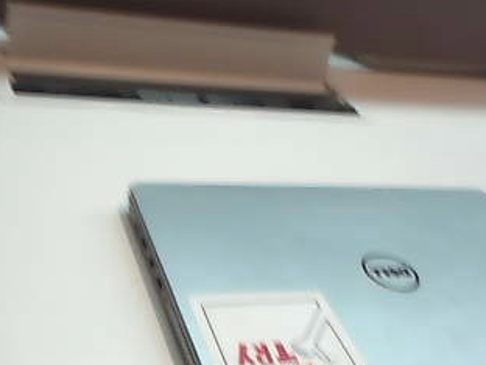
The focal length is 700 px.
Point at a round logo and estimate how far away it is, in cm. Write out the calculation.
Location: (393, 273)
Opposite edges: (361, 263), (420, 283)
Apparent span = √((420 - 361)² + (283 - 263)²) = 62 px
Real span ≈ 4.1 cm
Depth = focal length · real span / apparent span = 700 · 4.1 / 62 = 46.3 cm
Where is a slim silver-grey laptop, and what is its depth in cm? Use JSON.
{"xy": [327, 308], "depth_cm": 43.8}
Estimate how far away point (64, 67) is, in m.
0.725
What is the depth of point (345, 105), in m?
0.792
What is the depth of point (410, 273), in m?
0.488
